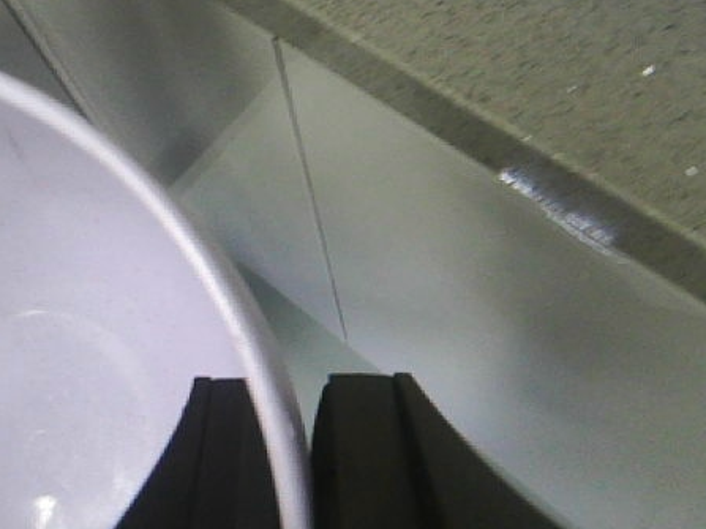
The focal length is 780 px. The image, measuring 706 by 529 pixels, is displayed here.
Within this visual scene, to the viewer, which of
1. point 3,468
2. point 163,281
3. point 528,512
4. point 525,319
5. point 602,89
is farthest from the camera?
point 525,319

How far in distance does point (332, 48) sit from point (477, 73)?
0.080 m

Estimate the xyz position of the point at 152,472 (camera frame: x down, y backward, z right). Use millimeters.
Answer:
(24, -89, -23)

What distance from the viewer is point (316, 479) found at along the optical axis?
99mm

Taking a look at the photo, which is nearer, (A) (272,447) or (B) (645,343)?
(A) (272,447)

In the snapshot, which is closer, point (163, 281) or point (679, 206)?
point (163, 281)

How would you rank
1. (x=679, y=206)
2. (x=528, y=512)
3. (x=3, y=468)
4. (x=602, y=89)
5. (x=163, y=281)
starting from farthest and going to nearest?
(x=602, y=89) > (x=679, y=206) > (x=3, y=468) > (x=163, y=281) > (x=528, y=512)

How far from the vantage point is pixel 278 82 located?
1.628ft

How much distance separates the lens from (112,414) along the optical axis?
0.499ft

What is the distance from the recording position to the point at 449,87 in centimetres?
37.0

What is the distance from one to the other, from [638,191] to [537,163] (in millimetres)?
45

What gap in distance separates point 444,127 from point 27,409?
28.1 centimetres

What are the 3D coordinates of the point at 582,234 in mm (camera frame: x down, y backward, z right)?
(-15, -390, 110)

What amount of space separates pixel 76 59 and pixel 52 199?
76.6 centimetres

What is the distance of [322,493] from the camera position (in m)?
0.095

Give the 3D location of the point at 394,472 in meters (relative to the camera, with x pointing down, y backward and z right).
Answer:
(0.024, -0.094, 0.005)

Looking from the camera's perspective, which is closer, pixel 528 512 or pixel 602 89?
pixel 528 512

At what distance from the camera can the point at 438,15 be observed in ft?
1.271

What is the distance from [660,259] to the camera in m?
0.361

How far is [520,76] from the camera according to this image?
370mm

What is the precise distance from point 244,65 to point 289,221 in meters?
0.262

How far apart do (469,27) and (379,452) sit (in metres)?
0.322

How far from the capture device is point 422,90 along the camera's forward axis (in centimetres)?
37.9
